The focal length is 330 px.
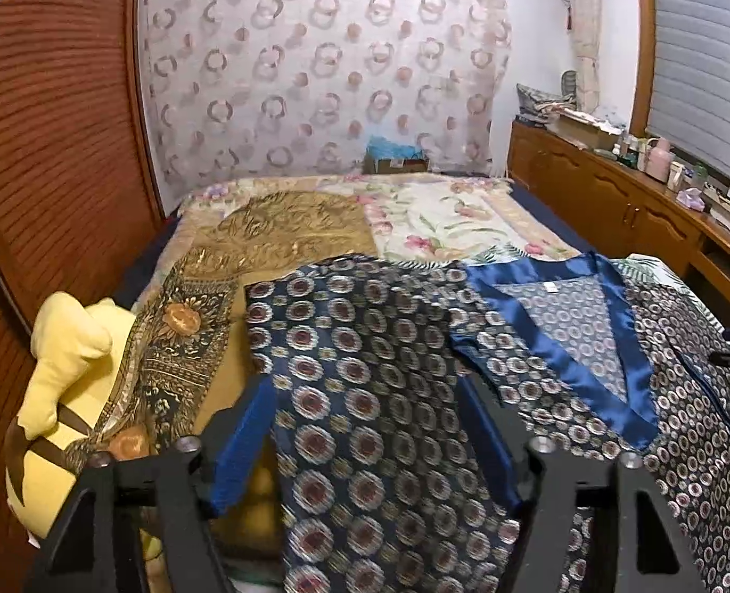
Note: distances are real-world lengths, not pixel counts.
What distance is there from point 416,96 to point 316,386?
2.00 m

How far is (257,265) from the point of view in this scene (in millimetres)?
235

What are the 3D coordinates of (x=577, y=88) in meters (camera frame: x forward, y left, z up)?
(1.442, -1.346, 1.319)

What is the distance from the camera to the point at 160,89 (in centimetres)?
133.1

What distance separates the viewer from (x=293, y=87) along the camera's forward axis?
1.54 meters

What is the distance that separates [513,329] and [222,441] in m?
0.24

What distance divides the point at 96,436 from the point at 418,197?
47.27 inches

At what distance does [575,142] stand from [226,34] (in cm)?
199.3

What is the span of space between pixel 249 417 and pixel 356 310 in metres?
0.11

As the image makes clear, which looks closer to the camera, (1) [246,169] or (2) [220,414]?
(2) [220,414]

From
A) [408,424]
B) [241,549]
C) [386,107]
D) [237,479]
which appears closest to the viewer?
[237,479]

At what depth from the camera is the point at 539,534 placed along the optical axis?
4.3cm

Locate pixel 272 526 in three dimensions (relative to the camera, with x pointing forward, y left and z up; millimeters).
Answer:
(106, 37, -93)

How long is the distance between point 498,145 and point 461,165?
33.1 cm

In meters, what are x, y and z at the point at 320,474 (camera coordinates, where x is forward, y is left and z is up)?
(0.113, 0.017, -0.069)

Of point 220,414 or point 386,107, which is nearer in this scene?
point 220,414

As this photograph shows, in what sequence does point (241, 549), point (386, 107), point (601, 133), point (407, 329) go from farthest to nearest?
point (386, 107), point (601, 133), point (407, 329), point (241, 549)

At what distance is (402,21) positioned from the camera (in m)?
1.37

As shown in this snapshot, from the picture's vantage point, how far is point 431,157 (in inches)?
75.01

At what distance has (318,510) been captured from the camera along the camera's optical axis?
0.10 metres

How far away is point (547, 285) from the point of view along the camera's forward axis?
0.31 meters

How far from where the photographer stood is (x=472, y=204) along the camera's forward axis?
1149 millimetres

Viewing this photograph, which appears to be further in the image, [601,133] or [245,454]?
[601,133]
